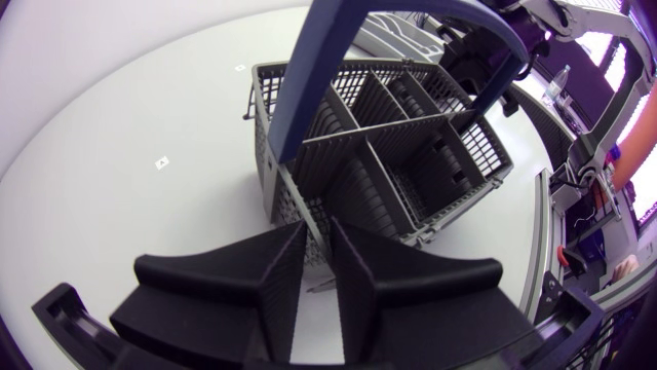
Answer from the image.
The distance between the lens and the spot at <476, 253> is 24.2 centimeters.
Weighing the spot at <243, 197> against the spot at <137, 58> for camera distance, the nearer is the spot at <243, 197>.
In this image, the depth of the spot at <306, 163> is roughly 17.3 centimeters.
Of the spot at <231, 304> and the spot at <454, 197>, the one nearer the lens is the spot at <231, 304>.
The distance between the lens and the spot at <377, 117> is 22.6 centimeters.
